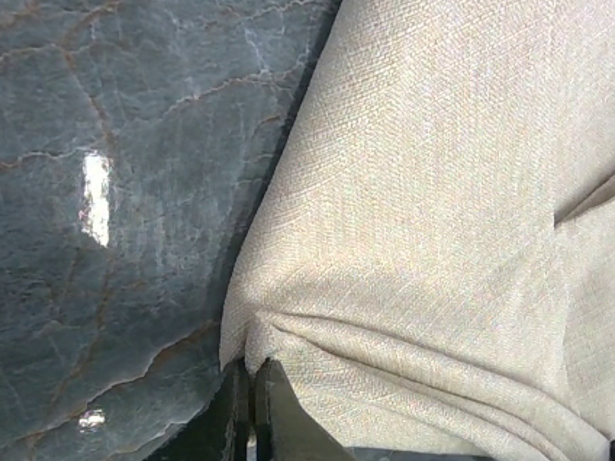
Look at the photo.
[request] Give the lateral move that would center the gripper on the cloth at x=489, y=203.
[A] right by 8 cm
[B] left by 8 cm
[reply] A
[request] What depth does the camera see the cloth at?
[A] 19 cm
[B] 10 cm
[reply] A
